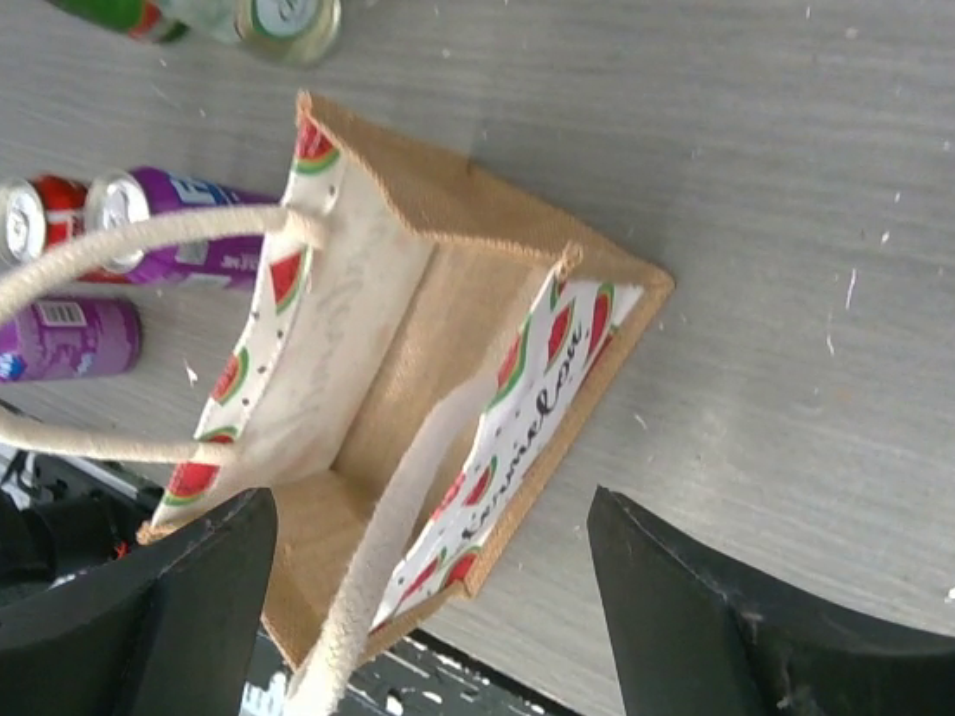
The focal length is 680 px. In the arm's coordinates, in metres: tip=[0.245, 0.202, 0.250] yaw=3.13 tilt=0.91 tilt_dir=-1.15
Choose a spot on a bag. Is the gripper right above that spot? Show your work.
Bag: at (440, 329)
Spot straight below the gripper: (652, 426)
Offset right in the picture ~ -0.125 m
Offset up in the picture ~ 0.055 m
Picture right, in the arm's axes = (cos(yaw), sin(yaw)) = (cos(3.13), sin(3.13)) = (-1.000, 0.012)
Picture up, in the arm's axes = (-sin(yaw), cos(yaw)) = (-0.012, -1.000)
Move = offset right * picture right + offset up * picture up = -0.125 * (-1.000, 0.012) + 0.055 * (-0.012, -1.000) = (0.124, -0.057) m
Target = tip + move = (0.245, 0.202) + (0.124, -0.057) = (0.369, 0.145) m
Length of the move = sqrt(0.124**2 + (-0.057)**2) = 0.136 m
Lined up (within 0.02 m)? 0.136 >= 0.02, so no
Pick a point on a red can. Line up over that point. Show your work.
Red can: at (37, 217)
Spot straight below the gripper: (652, 426)
Offset right in the picture ~ -0.331 m
Offset up in the picture ~ 0.122 m
Picture right, in the arm's axes = (cos(yaw), sin(yaw)) = (cos(3.13), sin(3.13)) = (-1.000, 0.012)
Picture up, in the arm's axes = (-sin(yaw), cos(yaw)) = (-0.012, -1.000)
Move = offset right * picture right + offset up * picture up = -0.331 * (-1.000, 0.012) + 0.122 * (-0.012, -1.000) = (0.330, -0.126) m
Target = tip + move = (0.245, 0.202) + (0.330, -0.126) = (0.575, 0.076) m
Length of the move = sqrt(0.330**2 + (-0.126)**2) = 0.353 m
Lined up to begin with (within 0.02 m)? 0.353 >= 0.02, so no
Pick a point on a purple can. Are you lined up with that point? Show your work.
Purple can: at (63, 338)
Spot straight below the gripper: (652, 426)
Offset right in the picture ~ -0.392 m
Offset up in the picture ~ 0.055 m
Picture right, in the arm's axes = (cos(yaw), sin(yaw)) = (cos(3.13), sin(3.13)) = (-1.000, 0.012)
Picture up, in the arm's axes = (-sin(yaw), cos(yaw)) = (-0.012, -1.000)
Move = offset right * picture right + offset up * picture up = -0.392 * (-1.000, 0.012) + 0.055 * (-0.012, -1.000) = (0.391, -0.060) m
Target = tip + move = (0.245, 0.202) + (0.391, -0.060) = (0.636, 0.142) m
Length of the move = sqrt(0.391**2 + (-0.060)**2) = 0.396 m
Lined up (within 0.02 m)? 0.396 >= 0.02, so no
